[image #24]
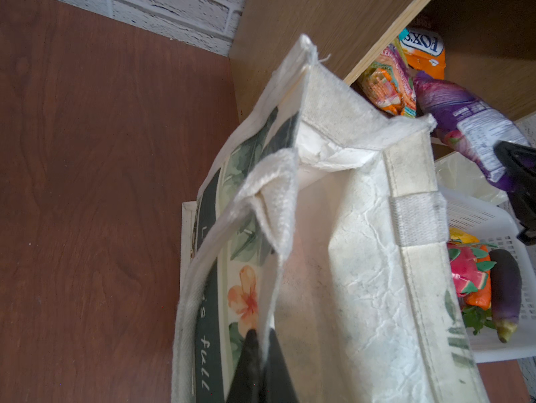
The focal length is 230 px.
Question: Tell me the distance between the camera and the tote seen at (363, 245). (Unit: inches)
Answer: Roughly 6.5 inches.

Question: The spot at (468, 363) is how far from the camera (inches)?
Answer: Roughly 5.9 inches.

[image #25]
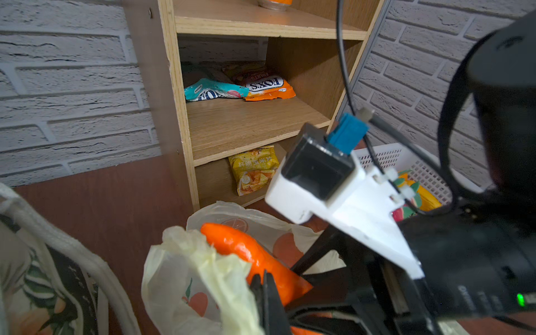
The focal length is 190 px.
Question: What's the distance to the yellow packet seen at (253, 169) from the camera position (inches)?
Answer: Roughly 18.1 inches.

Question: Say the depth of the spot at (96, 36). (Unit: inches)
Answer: Roughly 13.3 inches.

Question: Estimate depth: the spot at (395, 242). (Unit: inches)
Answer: Roughly 4.0 inches.

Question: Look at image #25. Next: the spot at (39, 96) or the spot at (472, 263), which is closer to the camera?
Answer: The spot at (472, 263).

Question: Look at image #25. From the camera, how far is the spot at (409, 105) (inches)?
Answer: Roughly 24.5 inches.

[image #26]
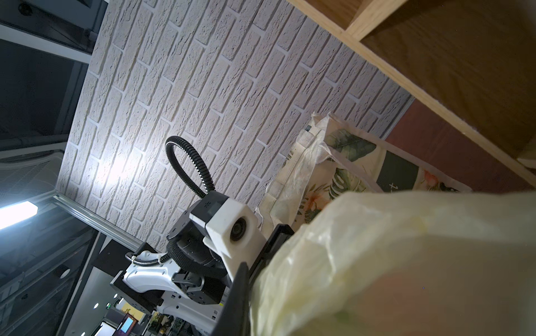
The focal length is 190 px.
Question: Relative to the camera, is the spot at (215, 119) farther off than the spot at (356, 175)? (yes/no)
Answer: Yes.

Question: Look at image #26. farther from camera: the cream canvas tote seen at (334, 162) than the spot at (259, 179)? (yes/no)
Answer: No.

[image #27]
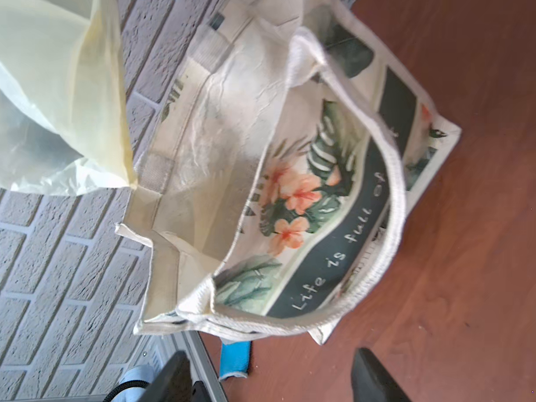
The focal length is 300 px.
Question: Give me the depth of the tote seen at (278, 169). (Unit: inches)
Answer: Roughly 7.5 inches.

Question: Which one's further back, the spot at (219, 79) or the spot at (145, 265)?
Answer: The spot at (145, 265).

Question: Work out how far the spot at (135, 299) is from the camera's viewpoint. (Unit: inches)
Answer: Roughly 25.1 inches.

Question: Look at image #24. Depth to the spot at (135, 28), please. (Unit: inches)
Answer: Roughly 14.7 inches.

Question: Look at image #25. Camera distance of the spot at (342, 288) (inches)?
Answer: Roughly 4.6 inches.

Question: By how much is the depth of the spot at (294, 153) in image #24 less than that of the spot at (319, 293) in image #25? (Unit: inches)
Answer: 1.8 inches.

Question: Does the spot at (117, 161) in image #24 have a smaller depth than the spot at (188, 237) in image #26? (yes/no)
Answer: No.

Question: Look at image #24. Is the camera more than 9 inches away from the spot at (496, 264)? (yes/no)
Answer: Yes.

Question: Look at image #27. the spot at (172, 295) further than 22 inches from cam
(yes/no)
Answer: No.

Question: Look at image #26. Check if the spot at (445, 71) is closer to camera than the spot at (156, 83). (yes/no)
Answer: Yes.

